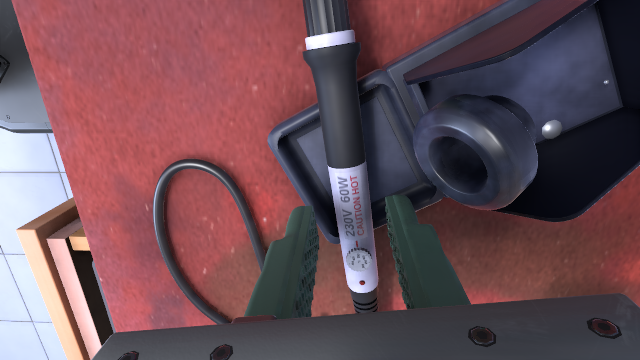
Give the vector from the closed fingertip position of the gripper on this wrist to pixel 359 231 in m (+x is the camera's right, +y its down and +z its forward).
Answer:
(0.004, 0.006, 0.003)

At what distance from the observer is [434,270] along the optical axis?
10.2 centimetres

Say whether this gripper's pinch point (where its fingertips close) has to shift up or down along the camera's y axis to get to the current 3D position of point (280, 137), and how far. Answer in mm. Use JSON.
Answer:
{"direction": "up", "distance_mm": 39}

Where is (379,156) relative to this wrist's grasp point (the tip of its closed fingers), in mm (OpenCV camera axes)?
(16, -31, 17)

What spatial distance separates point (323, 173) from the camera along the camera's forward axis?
0.18 meters

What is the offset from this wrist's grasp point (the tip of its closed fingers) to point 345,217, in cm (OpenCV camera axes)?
(-0.3, -0.1, 0.1)

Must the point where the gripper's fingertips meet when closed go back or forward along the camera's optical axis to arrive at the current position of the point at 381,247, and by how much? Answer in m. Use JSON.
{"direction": "forward", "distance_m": 0.048}

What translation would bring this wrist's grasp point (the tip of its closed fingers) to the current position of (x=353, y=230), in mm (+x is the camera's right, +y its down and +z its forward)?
(1, 6, 3)

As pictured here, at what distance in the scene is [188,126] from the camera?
0.19 m

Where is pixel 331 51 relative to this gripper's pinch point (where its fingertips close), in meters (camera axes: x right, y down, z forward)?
(-0.010, -0.068, -0.030)

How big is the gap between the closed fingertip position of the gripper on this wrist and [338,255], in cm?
6.0

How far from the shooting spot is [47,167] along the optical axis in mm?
1053

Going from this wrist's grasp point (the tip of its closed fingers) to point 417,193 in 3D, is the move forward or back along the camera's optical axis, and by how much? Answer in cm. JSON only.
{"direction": "forward", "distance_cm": 2.1}

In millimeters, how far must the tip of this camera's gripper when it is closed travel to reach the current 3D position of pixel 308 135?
49

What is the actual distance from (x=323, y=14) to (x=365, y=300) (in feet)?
0.45

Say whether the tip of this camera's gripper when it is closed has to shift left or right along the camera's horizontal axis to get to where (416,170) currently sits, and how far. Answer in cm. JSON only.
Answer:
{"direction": "right", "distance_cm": 3.6}

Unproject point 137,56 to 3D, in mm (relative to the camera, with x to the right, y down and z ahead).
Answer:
(-94, -64, 178)

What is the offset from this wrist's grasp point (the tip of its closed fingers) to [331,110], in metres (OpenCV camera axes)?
(-0.010, -0.048, -0.018)
